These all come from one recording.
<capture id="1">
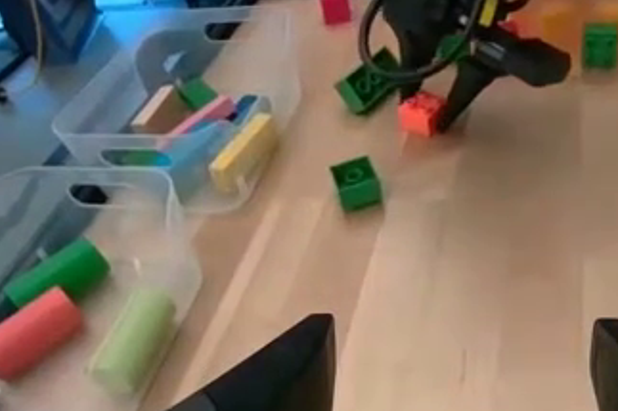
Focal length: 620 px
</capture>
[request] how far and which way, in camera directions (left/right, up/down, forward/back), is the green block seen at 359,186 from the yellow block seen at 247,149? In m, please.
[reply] Right 0.092 metres; down 0.033 metres; back 0.046 metres.
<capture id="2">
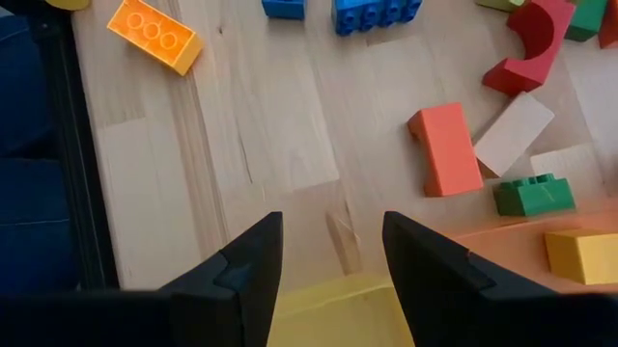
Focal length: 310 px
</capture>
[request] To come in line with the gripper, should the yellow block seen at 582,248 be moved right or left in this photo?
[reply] Left.
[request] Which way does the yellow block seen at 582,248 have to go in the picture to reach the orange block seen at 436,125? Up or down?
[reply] Up.
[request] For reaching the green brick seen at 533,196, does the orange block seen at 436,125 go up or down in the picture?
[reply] Down.
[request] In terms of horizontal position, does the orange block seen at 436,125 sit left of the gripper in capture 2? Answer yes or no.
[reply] No.
